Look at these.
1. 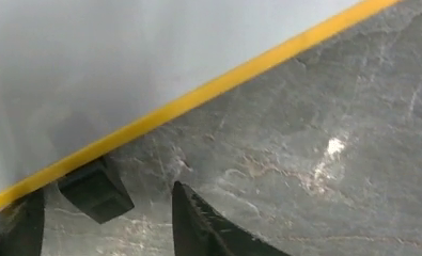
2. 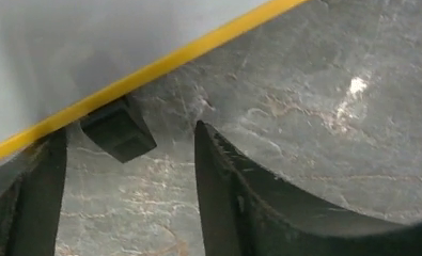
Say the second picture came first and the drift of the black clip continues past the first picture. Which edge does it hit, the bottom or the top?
the bottom
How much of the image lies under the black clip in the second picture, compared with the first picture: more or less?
more
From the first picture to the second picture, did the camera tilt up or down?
down
